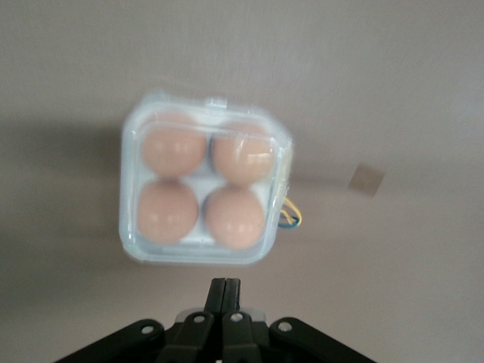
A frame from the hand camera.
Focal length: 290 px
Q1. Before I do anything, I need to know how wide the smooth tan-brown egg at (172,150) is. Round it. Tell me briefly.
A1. In reality, the smooth tan-brown egg at (172,150) is 4 centimetres wide.

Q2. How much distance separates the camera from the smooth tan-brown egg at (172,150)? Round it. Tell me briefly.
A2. The smooth tan-brown egg at (172,150) is at a depth of 18 centimetres.

